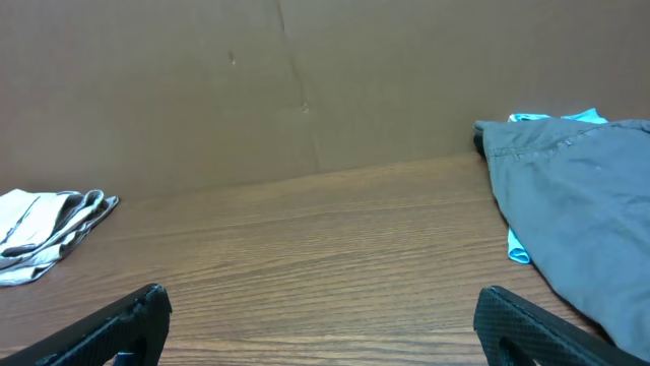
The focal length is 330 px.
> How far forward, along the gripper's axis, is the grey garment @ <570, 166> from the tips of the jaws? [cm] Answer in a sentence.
Projected onto the approach axis, the distance from the fingertips to the grey garment @ <570, 166> comes to 30.1cm.
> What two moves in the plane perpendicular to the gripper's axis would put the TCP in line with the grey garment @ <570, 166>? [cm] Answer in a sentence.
The in-plane displacement from the gripper axis to the grey garment @ <570, 166> amounts to 30.2cm to the right and 7.7cm down.
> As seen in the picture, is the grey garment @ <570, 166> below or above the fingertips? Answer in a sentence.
The grey garment @ <570, 166> appears above the fingertips in the picture.
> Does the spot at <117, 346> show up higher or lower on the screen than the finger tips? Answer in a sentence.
The spot at <117, 346> is lower in the picture.
